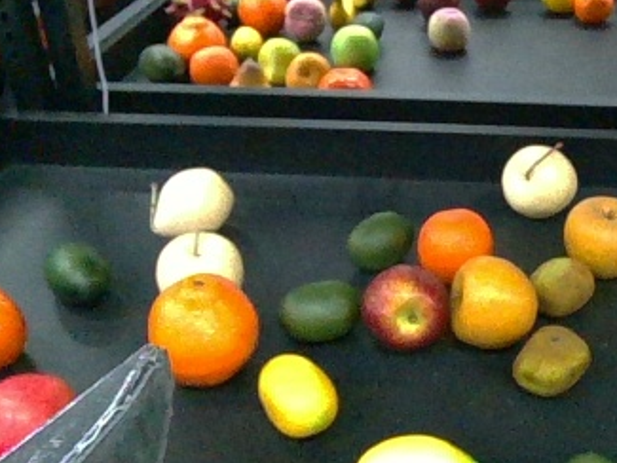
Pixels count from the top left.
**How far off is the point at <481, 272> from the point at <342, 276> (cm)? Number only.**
18.2

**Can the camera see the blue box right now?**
No.

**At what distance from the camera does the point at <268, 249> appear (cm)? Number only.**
89.3

